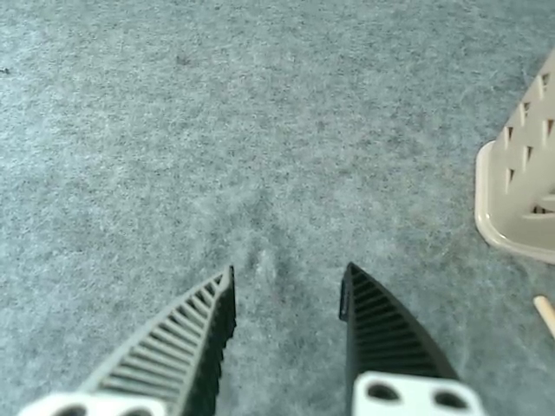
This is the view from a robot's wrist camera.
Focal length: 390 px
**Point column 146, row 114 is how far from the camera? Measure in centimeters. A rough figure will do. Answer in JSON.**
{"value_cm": 25}

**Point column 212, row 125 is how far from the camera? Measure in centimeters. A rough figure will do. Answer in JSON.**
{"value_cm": 24}

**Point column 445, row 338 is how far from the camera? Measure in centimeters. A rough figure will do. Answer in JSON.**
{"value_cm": 17}

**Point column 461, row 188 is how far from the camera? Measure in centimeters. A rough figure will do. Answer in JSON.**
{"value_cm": 21}

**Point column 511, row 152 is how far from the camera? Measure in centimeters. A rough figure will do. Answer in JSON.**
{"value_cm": 18}

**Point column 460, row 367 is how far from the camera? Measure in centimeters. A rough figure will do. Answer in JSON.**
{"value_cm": 16}

